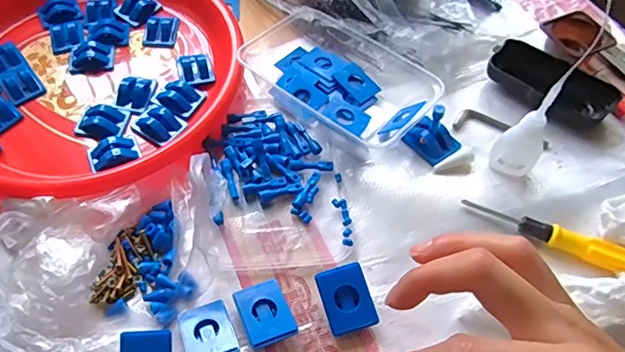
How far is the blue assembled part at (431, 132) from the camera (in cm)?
43.2
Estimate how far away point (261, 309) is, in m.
0.344
